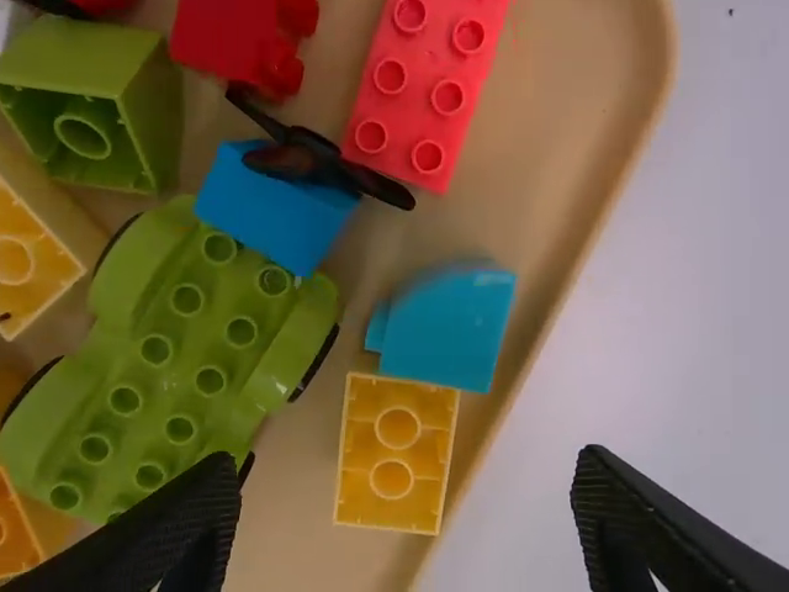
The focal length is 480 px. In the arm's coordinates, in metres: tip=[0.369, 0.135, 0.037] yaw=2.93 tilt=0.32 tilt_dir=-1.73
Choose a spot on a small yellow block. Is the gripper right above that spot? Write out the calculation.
Small yellow block: at (396, 454)
Spot straight below the gripper: (409, 401)
Gap right in the image ~ -0.003 m
Gap up in the image ~ -0.017 m
Image right, in the arm's axes = (cos(yaw), sin(yaw)) = (cos(2.93), sin(2.93)) = (-0.978, 0.210)
Image up, in the arm's axes = (-sin(yaw), cos(yaw)) = (-0.210, -0.978)
Move = gap right * image right + gap up * image up = -0.003 * (-0.978, 0.210) + (-0.017) * (-0.210, -0.978) = (0.007, 0.016) m
Goal = tip + move = (0.369, 0.135) + (0.007, 0.016) = (0.376, 0.151) m
Distance to move = sqrt(0.007**2 + 0.016**2) = 0.017 m
Lined up (within 0.02 m)? 0.017 < 0.02, so yes
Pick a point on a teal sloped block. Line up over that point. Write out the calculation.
Teal sloped block: at (446, 328)
Spot straight below the gripper: (409, 401)
Gap right in the image ~ 0.010 m
Gap up in the image ~ 0.023 m
Image right, in the arm's axes = (cos(yaw), sin(yaw)) = (cos(2.93), sin(2.93)) = (-0.978, 0.210)
Image up, in the arm's axes = (-sin(yaw), cos(yaw)) = (-0.210, -0.978)
Move = gap right * image right + gap up * image up = 0.010 * (-0.978, 0.210) + 0.023 * (-0.210, -0.978) = (-0.015, -0.020) m
Goal = tip + move = (0.369, 0.135) + (-0.015, -0.020) = (0.354, 0.115) m
Distance to move = sqrt((-0.015)**2 + (-0.020)**2) = 0.025 m
Already lined up (within 0.02 m)? 0.025 >= 0.02, so no
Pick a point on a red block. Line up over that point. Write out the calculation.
Red block: at (427, 86)
Spot straight below the gripper: (409, 401)
Gap right in the image ~ 0.006 m
Gap up in the image ~ 0.087 m
Image right, in the arm's axes = (cos(yaw), sin(yaw)) = (cos(2.93), sin(2.93)) = (-0.978, 0.210)
Image up, in the arm's axes = (-sin(yaw), cos(yaw)) = (-0.210, -0.978)
Move = gap right * image right + gap up * image up = 0.006 * (-0.978, 0.210) + 0.087 * (-0.210, -0.978) = (-0.024, -0.084) m
Goal = tip + move = (0.369, 0.135) + (-0.024, -0.084) = (0.345, 0.051) m
Distance to move = sqrt((-0.024)**2 + (-0.084)**2) = 0.087 m
Already lined up (within 0.02 m)? 0.087 >= 0.02, so no
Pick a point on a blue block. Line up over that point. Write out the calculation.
Blue block: at (275, 210)
Spot straight below the gripper: (409, 401)
Gap right in the image ~ -0.031 m
Gap up in the image ~ 0.053 m
Image right, in the arm's axes = (cos(yaw), sin(yaw)) = (cos(2.93), sin(2.93)) = (-0.978, 0.210)
Image up, in the arm's axes = (-sin(yaw), cos(yaw)) = (-0.210, -0.978)
Move = gap right * image right + gap up * image up = -0.031 * (-0.978, 0.210) + 0.053 * (-0.210, -0.978) = (0.019, -0.058) m
Goal = tip + move = (0.369, 0.135) + (0.019, -0.058) = (0.388, 0.077) m
Distance to move = sqrt(0.019**2 + (-0.058)**2) = 0.061 m
Already lined up (within 0.02 m)? 0.061 >= 0.02, so no
